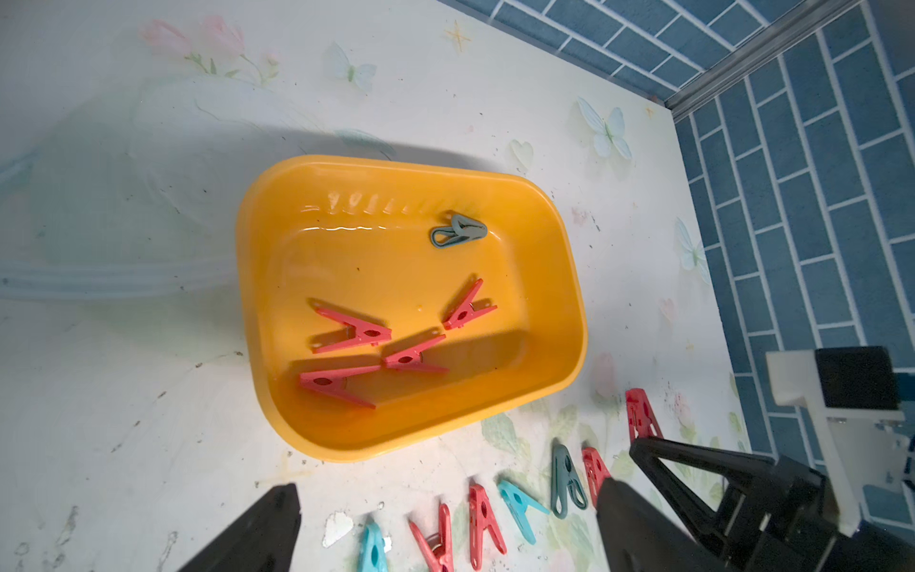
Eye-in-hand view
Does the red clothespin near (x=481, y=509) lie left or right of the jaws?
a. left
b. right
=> b. right
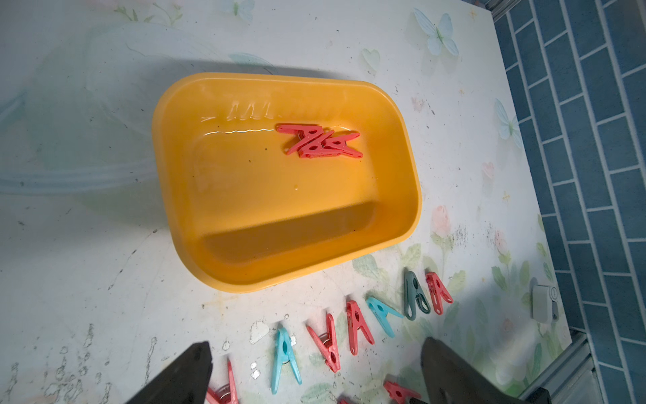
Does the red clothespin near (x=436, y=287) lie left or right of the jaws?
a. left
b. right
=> b. right
